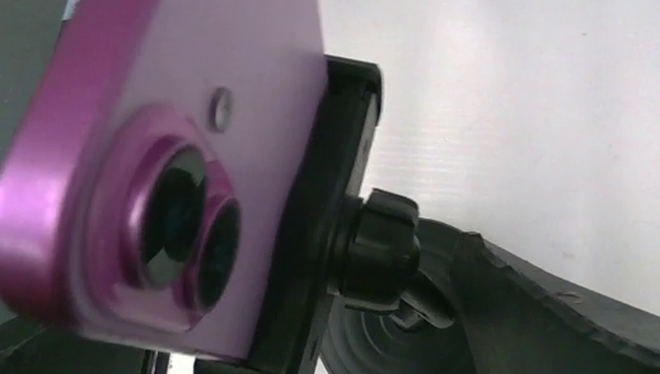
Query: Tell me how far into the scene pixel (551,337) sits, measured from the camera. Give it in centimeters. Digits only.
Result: 10.3
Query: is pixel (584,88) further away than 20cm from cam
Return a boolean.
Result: true
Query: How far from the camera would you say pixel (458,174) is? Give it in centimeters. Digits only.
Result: 33.4
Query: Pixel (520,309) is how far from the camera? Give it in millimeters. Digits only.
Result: 114
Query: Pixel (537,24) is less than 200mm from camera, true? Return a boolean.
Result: false
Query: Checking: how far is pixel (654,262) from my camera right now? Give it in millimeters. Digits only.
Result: 302
